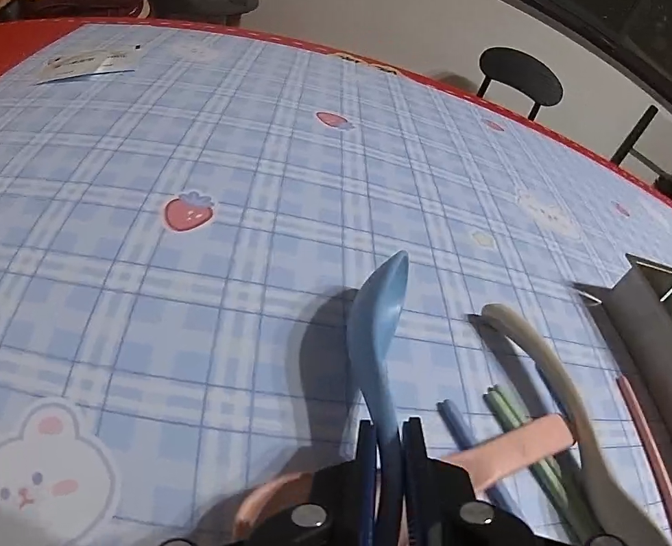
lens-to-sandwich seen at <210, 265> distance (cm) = No sandwich in this image.
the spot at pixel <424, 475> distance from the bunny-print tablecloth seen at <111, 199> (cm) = 18.7
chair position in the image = <520, 76>
